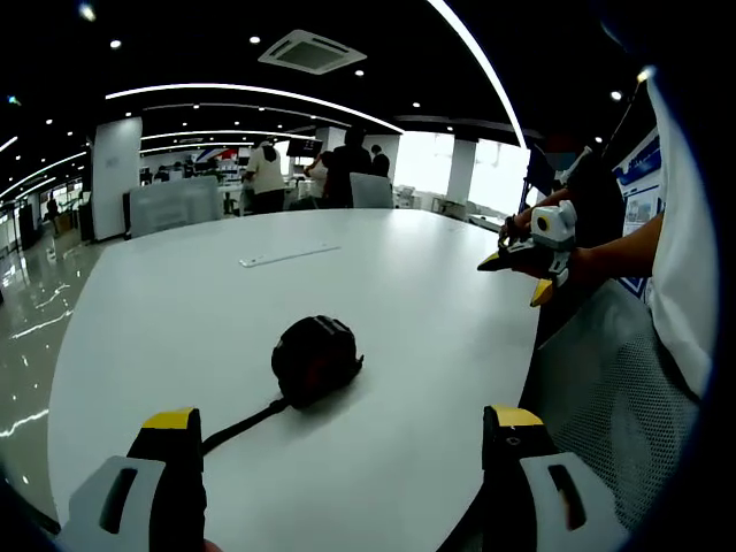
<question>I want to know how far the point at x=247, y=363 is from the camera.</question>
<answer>27.1 cm</answer>
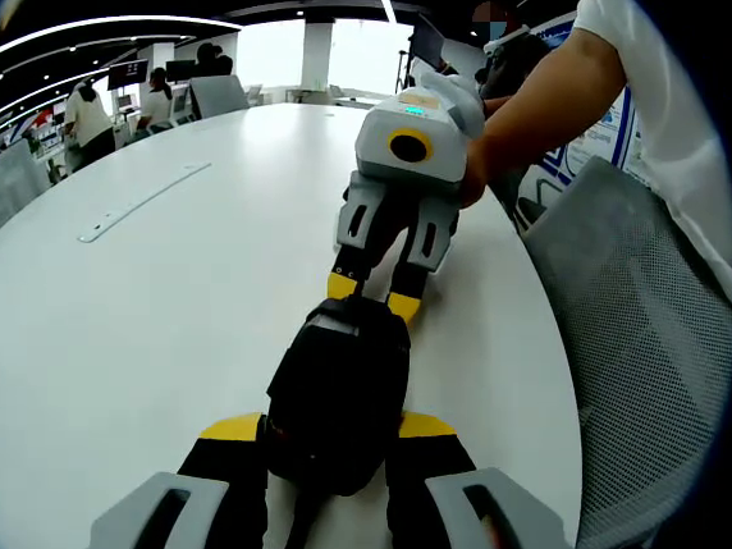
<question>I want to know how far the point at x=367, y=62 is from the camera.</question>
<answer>431.0 cm</answer>
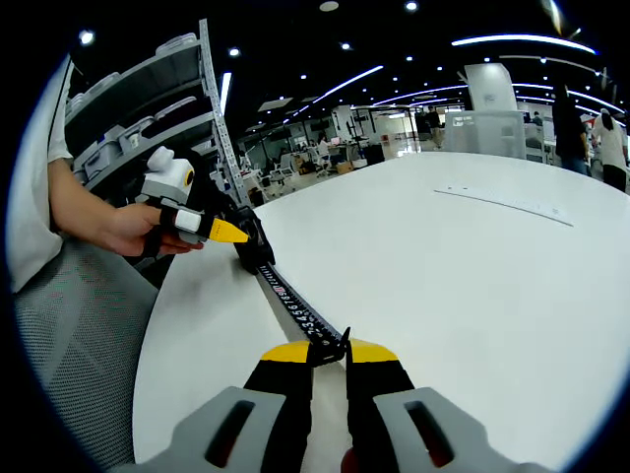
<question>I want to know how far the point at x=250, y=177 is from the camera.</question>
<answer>399.3 cm</answer>
